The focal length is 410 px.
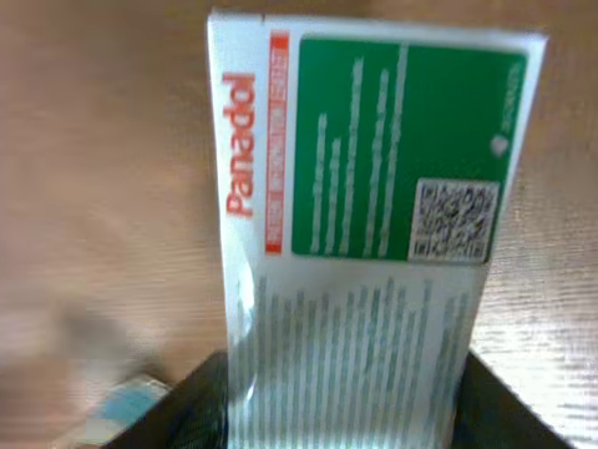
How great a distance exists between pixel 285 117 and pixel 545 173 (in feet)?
0.367

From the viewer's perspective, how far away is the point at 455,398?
7.8 cm

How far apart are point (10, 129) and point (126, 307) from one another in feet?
0.290

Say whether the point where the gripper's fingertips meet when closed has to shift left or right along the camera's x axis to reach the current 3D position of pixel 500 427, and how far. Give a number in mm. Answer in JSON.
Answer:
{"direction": "right", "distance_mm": 26}

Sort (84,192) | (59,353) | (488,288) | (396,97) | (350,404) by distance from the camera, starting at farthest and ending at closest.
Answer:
(59,353), (84,192), (488,288), (350,404), (396,97)

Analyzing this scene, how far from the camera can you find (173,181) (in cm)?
16.3

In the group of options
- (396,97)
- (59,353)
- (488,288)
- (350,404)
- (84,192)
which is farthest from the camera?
(59,353)

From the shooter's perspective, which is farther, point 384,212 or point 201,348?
point 201,348

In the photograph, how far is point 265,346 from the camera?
0.077 metres

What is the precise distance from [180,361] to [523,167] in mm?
163

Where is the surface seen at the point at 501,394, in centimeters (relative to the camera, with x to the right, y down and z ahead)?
(3.5, 3.0, 6.8)

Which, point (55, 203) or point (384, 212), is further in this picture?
point (55, 203)

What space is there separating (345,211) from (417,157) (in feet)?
0.047

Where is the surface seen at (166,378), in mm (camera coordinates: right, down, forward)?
(-61, 71, 191)

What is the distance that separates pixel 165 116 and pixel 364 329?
0.121m

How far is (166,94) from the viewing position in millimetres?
155

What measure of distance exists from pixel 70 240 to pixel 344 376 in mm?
151

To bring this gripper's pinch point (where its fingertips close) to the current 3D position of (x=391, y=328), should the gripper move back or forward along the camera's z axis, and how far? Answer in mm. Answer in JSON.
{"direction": "back", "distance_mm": 21}

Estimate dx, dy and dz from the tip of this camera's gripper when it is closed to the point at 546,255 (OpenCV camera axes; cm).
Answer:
(8.4, -2.4, 4.5)

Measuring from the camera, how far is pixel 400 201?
65 millimetres

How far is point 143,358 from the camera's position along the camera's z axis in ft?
0.624

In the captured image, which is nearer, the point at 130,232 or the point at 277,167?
the point at 277,167

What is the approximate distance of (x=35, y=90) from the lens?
0.545ft

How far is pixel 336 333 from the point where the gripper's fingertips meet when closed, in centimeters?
2.5

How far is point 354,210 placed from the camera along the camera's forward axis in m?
0.066

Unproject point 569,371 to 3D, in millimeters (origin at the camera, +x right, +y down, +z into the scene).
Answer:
(104, 56, 149)

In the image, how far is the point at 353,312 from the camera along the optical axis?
7.3 centimetres
